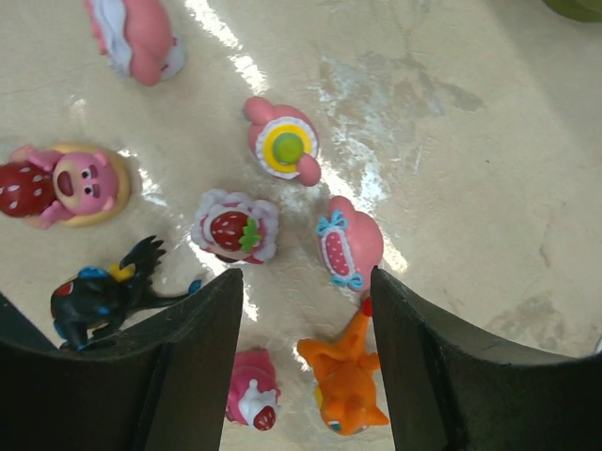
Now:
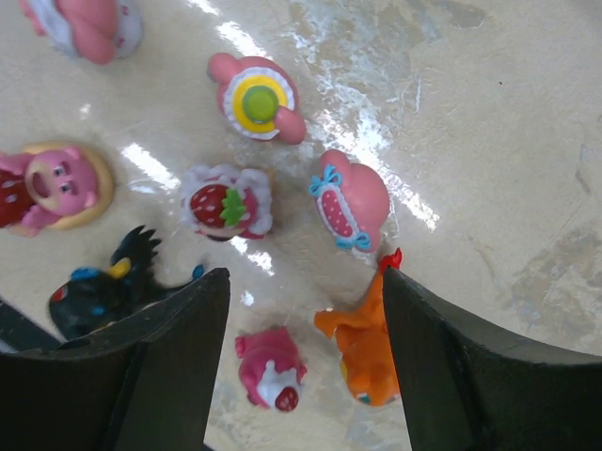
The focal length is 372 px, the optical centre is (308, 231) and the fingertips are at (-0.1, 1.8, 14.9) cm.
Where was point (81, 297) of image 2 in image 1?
[87, 295]
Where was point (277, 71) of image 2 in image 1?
[307, 123]
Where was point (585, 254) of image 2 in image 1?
[540, 319]
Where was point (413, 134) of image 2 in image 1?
[408, 192]
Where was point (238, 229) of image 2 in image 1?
[246, 254]
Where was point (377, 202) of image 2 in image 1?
[373, 249]
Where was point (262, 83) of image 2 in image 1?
[294, 131]
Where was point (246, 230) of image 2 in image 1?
[252, 255]
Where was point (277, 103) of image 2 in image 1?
[302, 150]
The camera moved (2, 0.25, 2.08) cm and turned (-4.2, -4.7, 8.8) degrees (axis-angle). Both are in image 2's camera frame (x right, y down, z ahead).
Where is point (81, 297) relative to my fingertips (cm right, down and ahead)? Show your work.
Match in image 1: (87, 295)
Lens distortion: small
Corrected for the turn = (87, 295) rotated by (4.2, 4.7, -8.8) degrees = (138, 294)
Parallax in x = 138 − 81 = 57 px
Pixels from centre = 138 − 308 = -170 px
Depth = (focal length × move right − pixels from centre × move ahead) / parallax = (372 × 2 − (-170) × 2.08) / 57 = (744 − (-353.6)) / 57 = 1097.6 / 57 = 19.3 cm
Right of the camera ≈ -12.0 cm
Down from the camera ≈ 3.5 cm
From the fingertips = (right, down, depth) − fingertips = (-12.0, 3.5, 19.3) − (-0.1, 1.8, 14.9) = (-11.9, 1.7, 4.4) cm
Between the fingers? no
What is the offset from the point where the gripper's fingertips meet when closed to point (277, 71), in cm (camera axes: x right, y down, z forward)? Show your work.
Match in image 1: (307, 123)
Lens distortion: small
Corrected for the turn = (307, 123) rotated by (4.2, 4.7, -8.8) degrees = (319, 92)
Parallax in x = 319 − 277 = 42 px
Pixels from centre = 319 − 308 = 11 px
Depth = (focal length × move right − pixels from centre × move ahead) / parallax = (372 × 2 − 11 × 2.08) / 42 = (744 − 22.88) / 42 = 721.12 / 42 = 17.2 cm
Right of the camera = (x − centre x) × depth / focal length = (277 − 308) × 17.2 / 372 = -1.4 cm
Down from the camera = (y − centre y) × depth / focal length = (71 − 231) × 17.2 / 372 = -7.4 cm
From the fingertips = (right, down, depth) − fingertips = (-1.4, -7.4, 17.2) − (-0.1, 1.8, 14.9) = (-1.3, -9.2, 2.3) cm
Between the fingers? no
